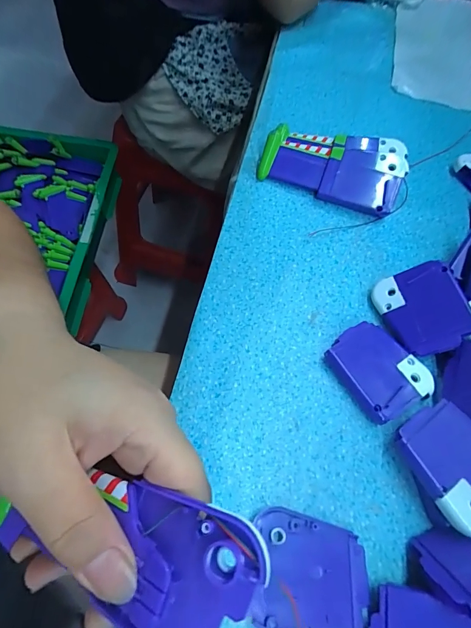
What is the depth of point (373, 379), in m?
0.234
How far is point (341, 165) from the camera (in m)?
0.304
